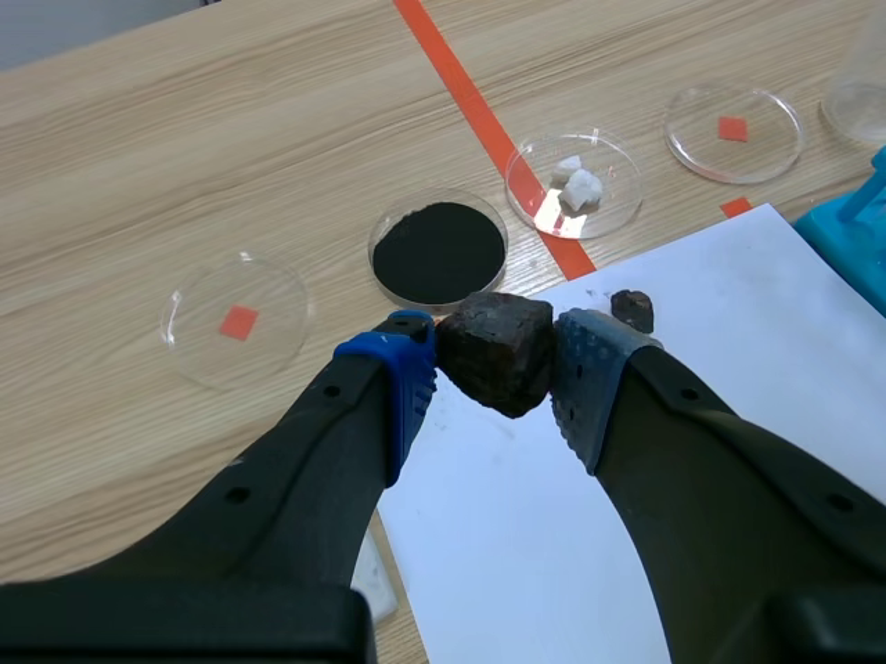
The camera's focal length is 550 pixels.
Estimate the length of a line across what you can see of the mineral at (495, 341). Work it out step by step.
Actual size ≈ 3.2 cm
Edges: (487, 407), (501, 294)
Size in pixels = √((501 − 487)² + (407 − 294)²) = 114 px
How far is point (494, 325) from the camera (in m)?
0.144
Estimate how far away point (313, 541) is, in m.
0.088
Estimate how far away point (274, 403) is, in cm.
31.2
